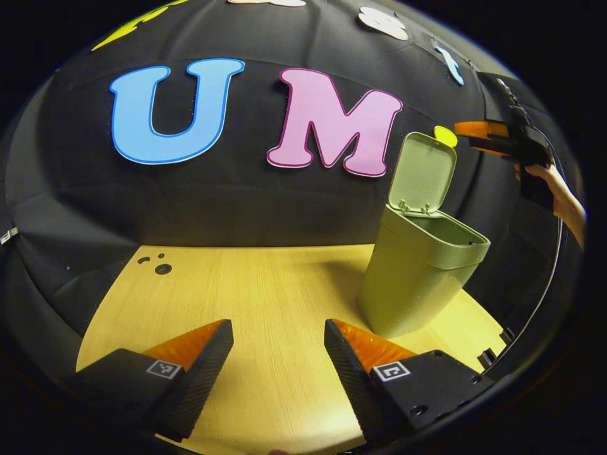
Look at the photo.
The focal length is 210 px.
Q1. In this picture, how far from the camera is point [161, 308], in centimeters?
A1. About 33.4 centimeters

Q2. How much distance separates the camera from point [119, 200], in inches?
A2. About 14.0 inches

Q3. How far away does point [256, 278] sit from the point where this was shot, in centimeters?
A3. About 50.7 centimeters

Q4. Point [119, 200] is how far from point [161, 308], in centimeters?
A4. About 32.9 centimeters

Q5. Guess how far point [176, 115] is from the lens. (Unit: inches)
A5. About 11.5 inches

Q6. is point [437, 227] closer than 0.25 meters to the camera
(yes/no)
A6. No

